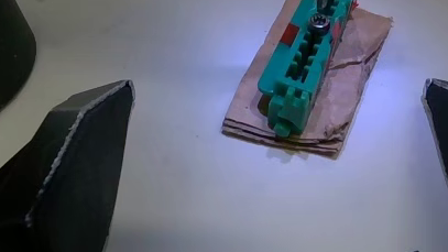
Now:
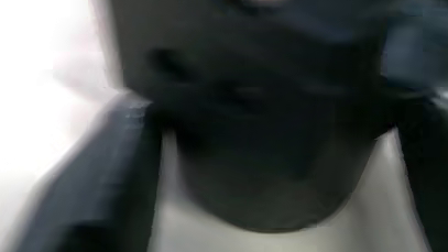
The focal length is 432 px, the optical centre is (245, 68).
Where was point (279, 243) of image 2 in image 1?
out of view
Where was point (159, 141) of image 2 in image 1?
on the gripper
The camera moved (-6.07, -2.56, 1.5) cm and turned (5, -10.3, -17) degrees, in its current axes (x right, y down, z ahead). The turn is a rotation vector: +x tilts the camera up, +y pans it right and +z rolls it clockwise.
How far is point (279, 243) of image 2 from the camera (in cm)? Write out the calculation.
Same point in image 1: out of view, so can't triangulate
Depth ≈ 9.0 cm
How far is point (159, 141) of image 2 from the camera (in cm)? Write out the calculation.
Same point in image 1: it moves with the camera, so can't triangulate
Depth ≈ 7.7 cm
